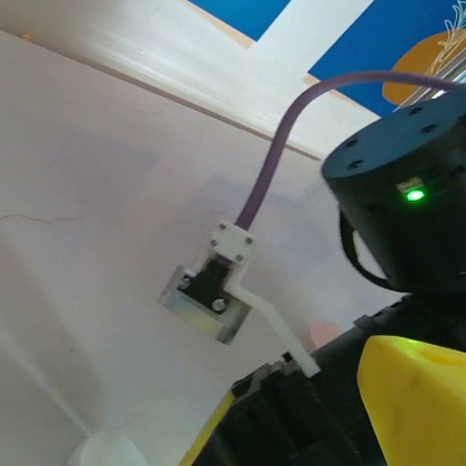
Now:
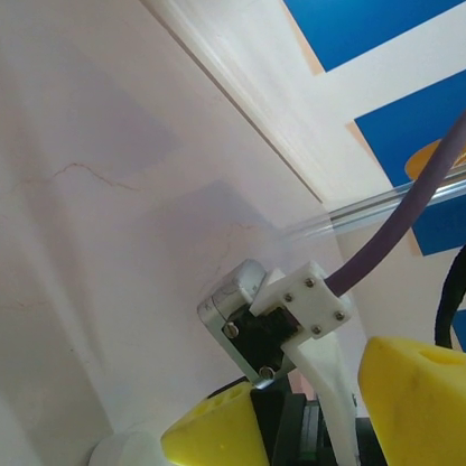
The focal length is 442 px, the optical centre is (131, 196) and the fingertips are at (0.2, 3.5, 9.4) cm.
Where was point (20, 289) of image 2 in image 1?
out of view
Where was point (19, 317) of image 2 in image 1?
out of view
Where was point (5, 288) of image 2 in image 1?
out of view
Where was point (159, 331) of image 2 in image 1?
[132, 335]
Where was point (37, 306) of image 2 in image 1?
out of view
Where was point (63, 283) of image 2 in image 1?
[11, 323]
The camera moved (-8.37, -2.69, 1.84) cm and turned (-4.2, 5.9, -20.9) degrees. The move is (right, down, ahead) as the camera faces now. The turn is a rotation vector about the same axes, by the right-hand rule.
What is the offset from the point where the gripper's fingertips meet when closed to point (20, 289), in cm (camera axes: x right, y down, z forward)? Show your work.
Same point in image 1: out of view, so can't triangulate
Depth by eye: about 22.5 cm
Right of the camera = (x - centre x) * depth / focal length = (20 - 131) * 22.5 / 442 = -5.7 cm
Down from the camera = (y - centre y) * depth / focal length = (289 - 196) * 22.5 / 442 = 4.7 cm
From the fingertips = (right, down, depth) - fingertips = (-5.7, 4.7, 22.5) - (0.2, 3.5, 9.4) = (-5.9, 1.2, 13.1) cm
Between the fingers? no
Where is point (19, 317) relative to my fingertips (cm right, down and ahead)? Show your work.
Same point in image 1: out of view, so can't triangulate
Depth by eye: about 21.8 cm
Right of the camera = (x - centre x) * depth / focal length = (19 - 131) * 21.8 / 442 = -5.5 cm
Down from the camera = (y - centre y) * depth / focal length = (317 - 196) * 21.8 / 442 = 6.0 cm
From the fingertips = (right, down, depth) - fingertips = (-5.5, 6.0, 21.8) - (0.2, 3.5, 9.4) = (-5.7, 2.5, 12.4) cm
Between the fingers? no
